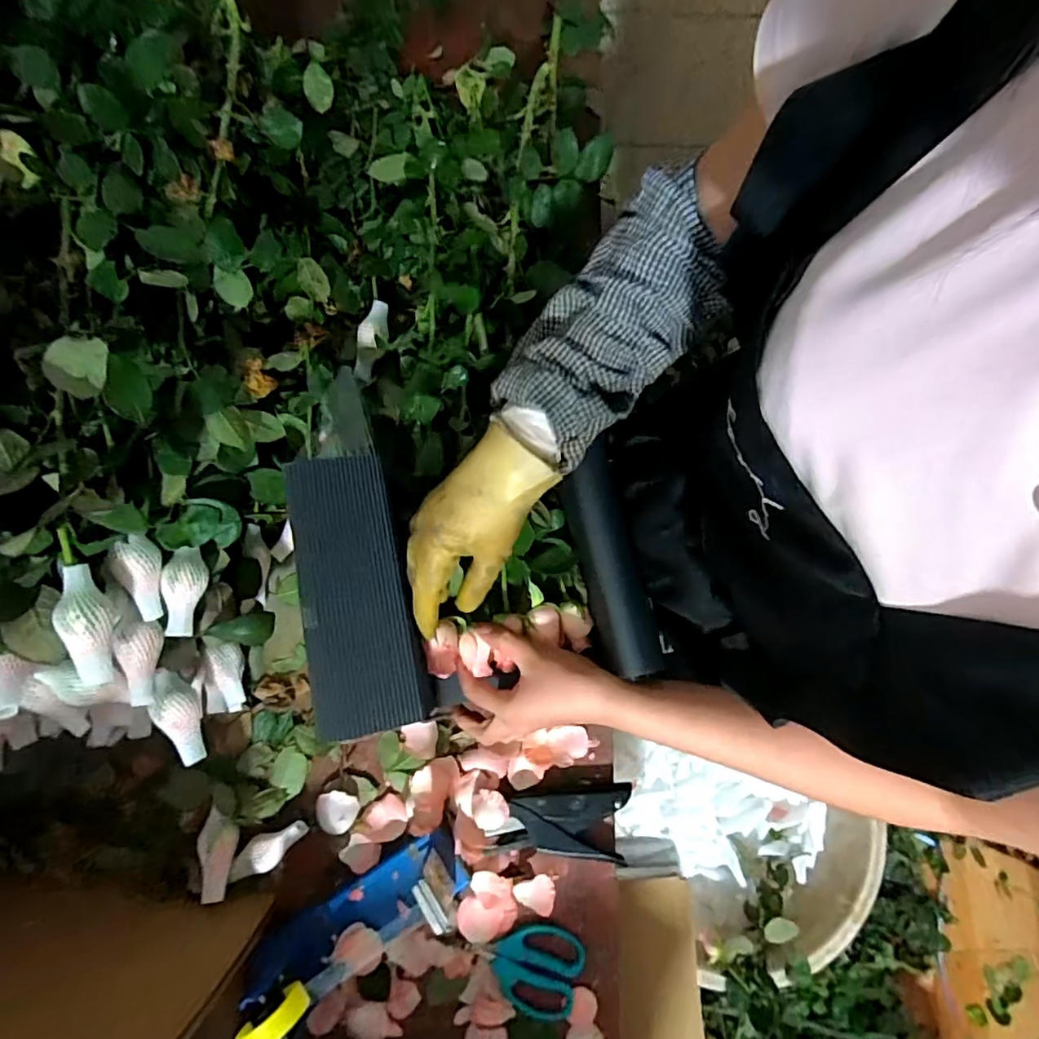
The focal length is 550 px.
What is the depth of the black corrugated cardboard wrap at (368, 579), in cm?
43.1
